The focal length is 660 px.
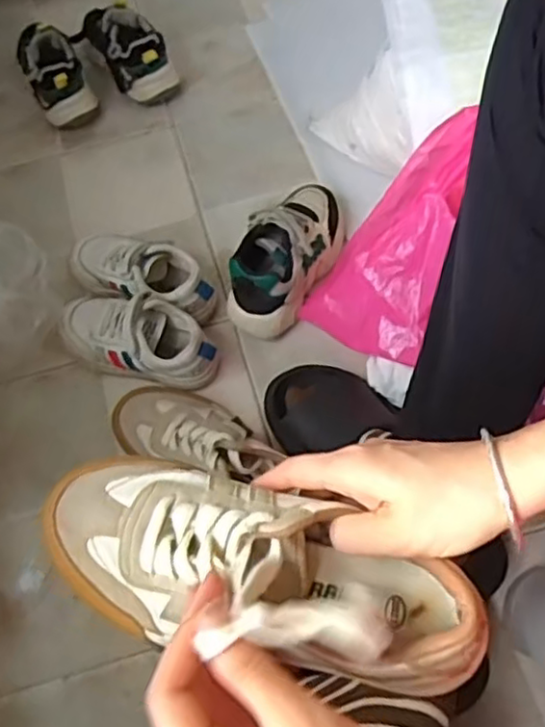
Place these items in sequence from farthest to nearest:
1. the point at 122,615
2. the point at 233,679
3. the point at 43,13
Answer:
the point at 43,13
the point at 122,615
the point at 233,679

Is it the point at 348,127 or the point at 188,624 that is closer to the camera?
the point at 188,624

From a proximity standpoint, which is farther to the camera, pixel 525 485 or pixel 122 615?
pixel 122 615

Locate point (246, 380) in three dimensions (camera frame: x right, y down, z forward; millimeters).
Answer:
(-27, 18, 693)

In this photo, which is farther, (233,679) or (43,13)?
(43,13)

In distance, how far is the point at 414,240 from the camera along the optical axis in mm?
607

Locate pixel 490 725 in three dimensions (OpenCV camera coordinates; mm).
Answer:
(176, 292, 563)

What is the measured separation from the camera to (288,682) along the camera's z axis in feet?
0.837

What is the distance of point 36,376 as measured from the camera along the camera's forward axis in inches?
27.72

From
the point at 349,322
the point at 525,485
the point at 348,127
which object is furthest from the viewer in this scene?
the point at 348,127

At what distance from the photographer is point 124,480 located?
364 millimetres

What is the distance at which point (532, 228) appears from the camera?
41.7 cm

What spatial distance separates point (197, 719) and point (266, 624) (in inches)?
1.63

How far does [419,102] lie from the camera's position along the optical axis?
0.592 m

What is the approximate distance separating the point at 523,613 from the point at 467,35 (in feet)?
1.666

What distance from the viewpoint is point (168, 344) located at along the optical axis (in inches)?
27.04

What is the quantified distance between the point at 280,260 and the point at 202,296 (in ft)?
0.295

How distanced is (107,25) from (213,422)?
1.742ft

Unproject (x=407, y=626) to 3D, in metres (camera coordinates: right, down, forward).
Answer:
(0.065, 0.126, 0.331)

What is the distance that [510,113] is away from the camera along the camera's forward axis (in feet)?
1.287

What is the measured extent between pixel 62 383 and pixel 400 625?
1.559ft

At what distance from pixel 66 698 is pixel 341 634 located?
0.419m

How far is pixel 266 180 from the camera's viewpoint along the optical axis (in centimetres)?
79.9
